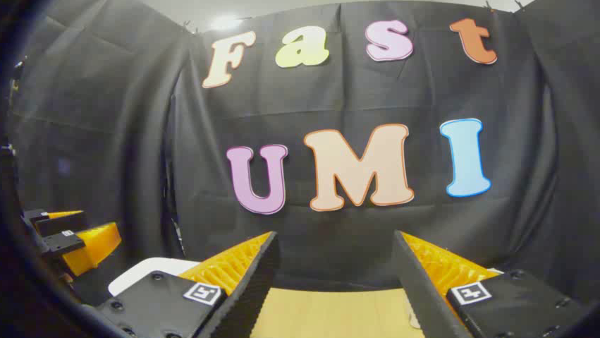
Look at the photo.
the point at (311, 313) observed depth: 56 cm.
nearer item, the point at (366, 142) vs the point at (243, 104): The point at (366, 142).
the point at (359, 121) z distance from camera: 79 cm.
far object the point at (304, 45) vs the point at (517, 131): The point at (304, 45).
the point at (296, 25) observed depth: 93 cm.
